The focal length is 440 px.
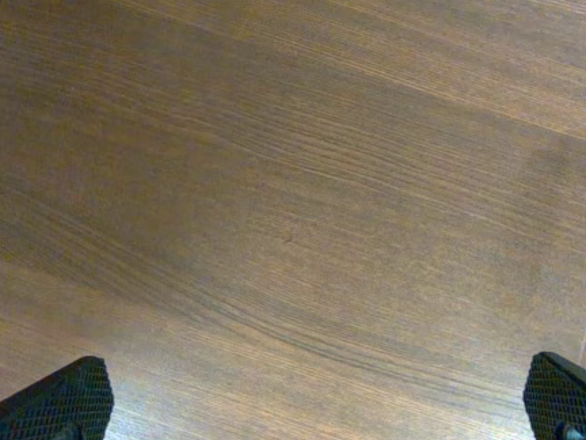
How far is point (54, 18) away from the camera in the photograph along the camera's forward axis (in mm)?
464

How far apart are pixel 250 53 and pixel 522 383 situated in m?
0.41

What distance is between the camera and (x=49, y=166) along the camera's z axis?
453mm

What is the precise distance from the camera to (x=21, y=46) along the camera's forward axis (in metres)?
0.47

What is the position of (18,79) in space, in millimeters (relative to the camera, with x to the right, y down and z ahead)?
(-278, -142, 464)

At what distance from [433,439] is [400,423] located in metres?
0.03

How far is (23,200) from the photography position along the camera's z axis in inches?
17.86

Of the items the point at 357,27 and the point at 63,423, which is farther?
the point at 357,27

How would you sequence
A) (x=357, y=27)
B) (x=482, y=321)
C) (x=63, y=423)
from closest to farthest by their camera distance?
(x=63, y=423)
(x=482, y=321)
(x=357, y=27)

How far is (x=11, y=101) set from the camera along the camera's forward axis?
46.3cm

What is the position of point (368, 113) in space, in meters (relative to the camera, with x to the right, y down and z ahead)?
(0.073, -0.102, 0.420)

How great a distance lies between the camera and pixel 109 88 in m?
0.45

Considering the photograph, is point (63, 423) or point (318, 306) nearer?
point (63, 423)

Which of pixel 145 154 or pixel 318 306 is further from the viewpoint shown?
pixel 145 154

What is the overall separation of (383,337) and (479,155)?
0.635 feet

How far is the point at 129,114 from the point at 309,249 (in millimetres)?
223

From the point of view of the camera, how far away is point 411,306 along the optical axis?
15.87 inches

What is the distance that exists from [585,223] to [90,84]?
498 millimetres

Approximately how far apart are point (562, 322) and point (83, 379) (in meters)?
0.42

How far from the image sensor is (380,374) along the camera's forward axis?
1.319 ft

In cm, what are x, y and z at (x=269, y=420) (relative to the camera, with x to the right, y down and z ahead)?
(-2.1, 18.7, 41.1)

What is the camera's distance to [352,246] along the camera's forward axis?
413 mm

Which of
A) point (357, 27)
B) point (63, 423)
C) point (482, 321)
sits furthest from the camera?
point (357, 27)
